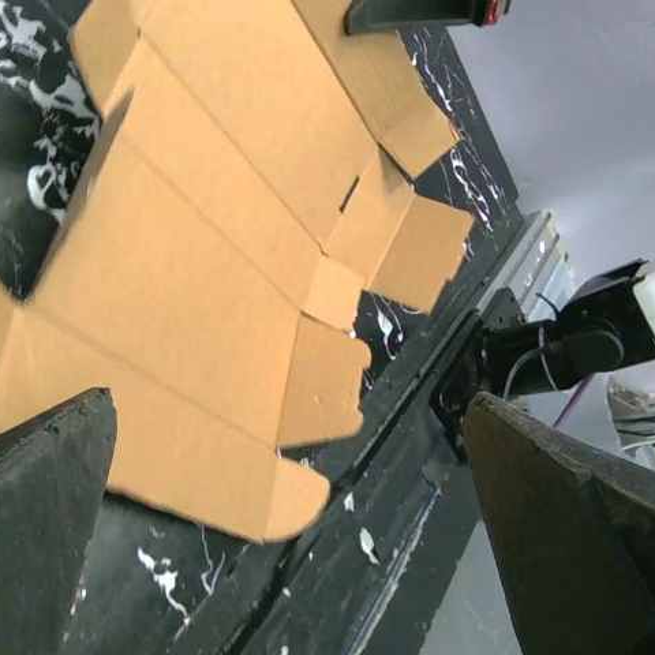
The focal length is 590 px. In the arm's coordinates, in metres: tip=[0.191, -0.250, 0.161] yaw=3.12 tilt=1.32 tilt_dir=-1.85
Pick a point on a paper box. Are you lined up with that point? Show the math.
Paper box: at (250, 214)
Where the gripper would land if lowered straight down: (44, 455)
Offset right in the picture: about 0.088 m
Offset up in the picture: about 0.143 m
Picture right, in the arm's axes = (cos(yaw), sin(yaw)) = (cos(3.12), sin(3.12)) = (-1.000, 0.022)
Picture up, in the arm's axes = (-sin(yaw), cos(yaw)) = (-0.022, -1.000)
Move = offset right * picture right + offset up * picture up = 0.088 * (-1.000, 0.022) + 0.143 * (-0.022, -1.000) = (-0.091, -0.141) m
Target = tip + move = (0.191, -0.250) + (-0.091, -0.141) = (0.100, -0.391) m
Length of the move = sqrt((-0.091)^2 + (-0.141)^2) = 0.168 m
Lined up (within 0.02 m)? 0.168 >= 0.02, so no
